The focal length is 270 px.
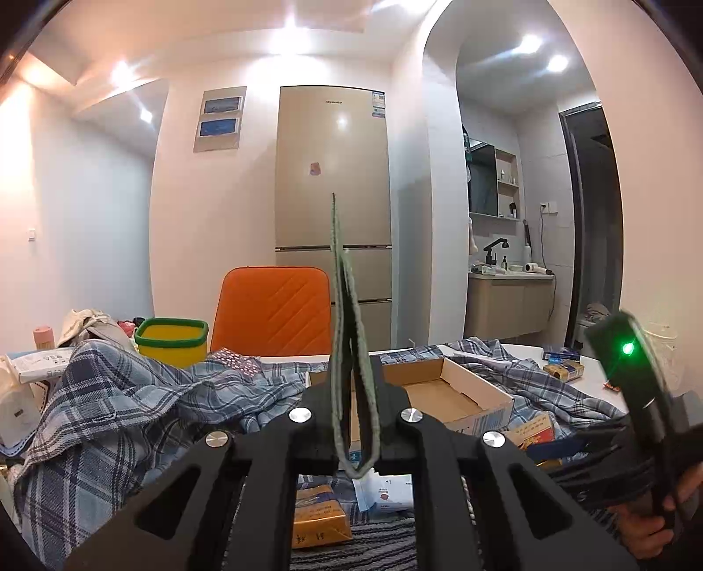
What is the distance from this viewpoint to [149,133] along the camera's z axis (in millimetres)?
1968

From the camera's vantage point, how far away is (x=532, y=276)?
1.493 meters

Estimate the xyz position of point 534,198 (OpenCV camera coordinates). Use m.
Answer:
(1.575, -0.809, 1.818)

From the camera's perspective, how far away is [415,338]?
1.584 meters

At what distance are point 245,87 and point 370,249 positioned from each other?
4.886ft

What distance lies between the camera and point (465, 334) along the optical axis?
159.1 cm

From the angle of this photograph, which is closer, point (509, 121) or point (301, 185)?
point (301, 185)

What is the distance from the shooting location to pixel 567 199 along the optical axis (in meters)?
1.476

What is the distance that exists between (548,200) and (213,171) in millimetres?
2497

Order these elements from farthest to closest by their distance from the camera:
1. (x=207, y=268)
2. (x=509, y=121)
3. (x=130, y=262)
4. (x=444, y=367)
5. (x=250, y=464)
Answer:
1. (x=130, y=262)
2. (x=509, y=121)
3. (x=207, y=268)
4. (x=444, y=367)
5. (x=250, y=464)

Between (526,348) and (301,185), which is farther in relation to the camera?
(301,185)

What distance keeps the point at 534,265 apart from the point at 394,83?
1.741m

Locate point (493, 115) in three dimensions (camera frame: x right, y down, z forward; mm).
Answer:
(1271, -1577, 1765)

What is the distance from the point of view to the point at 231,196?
1.496 m

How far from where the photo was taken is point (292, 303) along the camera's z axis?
0.738 m

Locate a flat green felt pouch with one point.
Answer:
[347,352]

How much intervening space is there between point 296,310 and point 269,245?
995mm

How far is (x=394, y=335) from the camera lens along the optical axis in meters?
1.876
